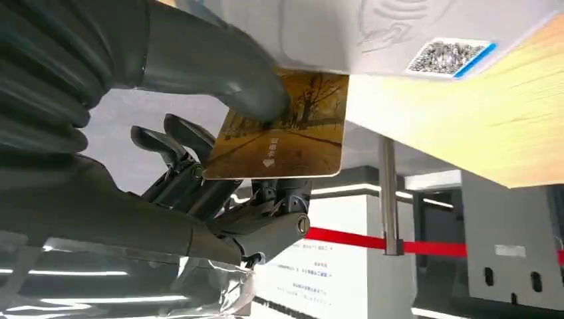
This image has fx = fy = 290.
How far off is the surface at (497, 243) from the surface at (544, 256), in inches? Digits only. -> 4.0
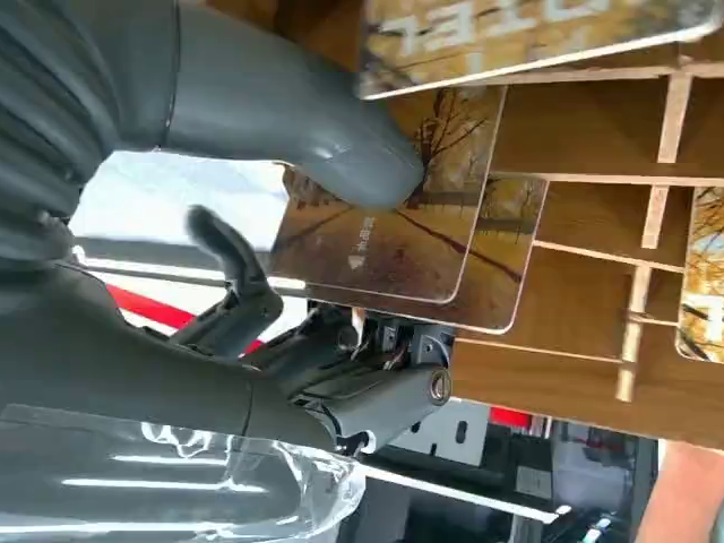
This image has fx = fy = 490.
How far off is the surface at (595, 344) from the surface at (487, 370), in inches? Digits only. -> 2.1
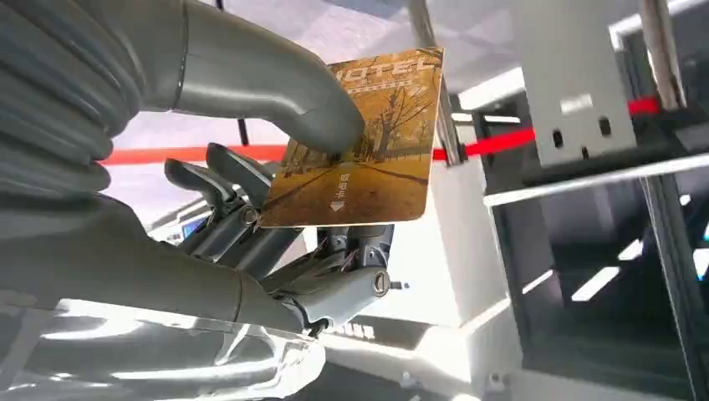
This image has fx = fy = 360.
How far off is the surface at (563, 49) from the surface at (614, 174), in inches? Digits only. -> 13.1
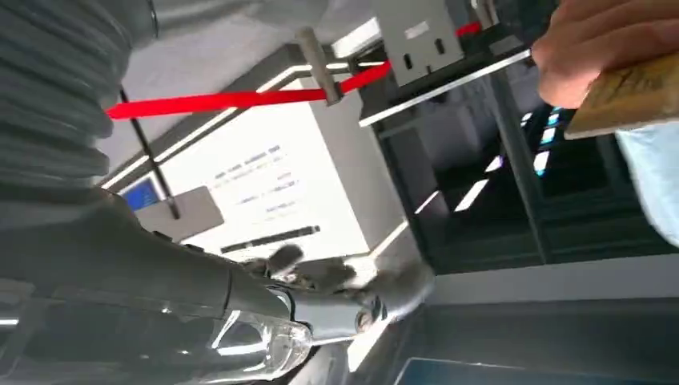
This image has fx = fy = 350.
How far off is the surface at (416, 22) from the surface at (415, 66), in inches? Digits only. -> 5.0
